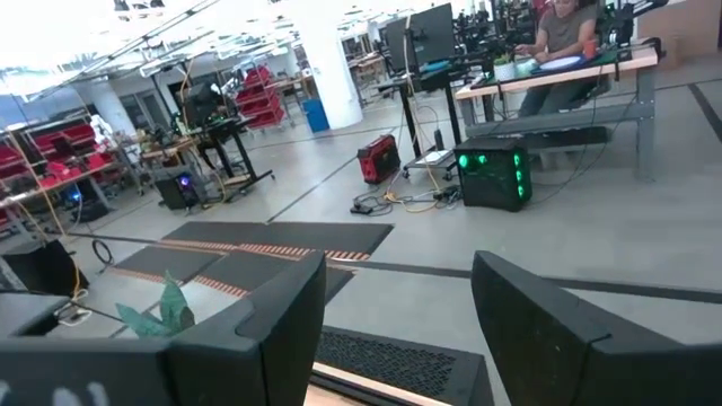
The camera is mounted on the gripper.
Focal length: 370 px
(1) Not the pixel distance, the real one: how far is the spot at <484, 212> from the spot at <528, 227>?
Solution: 1.5 feet
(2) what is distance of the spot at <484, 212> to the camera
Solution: 10.2 feet
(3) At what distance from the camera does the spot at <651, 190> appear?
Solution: 8.8 feet
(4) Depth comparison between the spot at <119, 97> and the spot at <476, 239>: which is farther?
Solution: the spot at <119, 97>
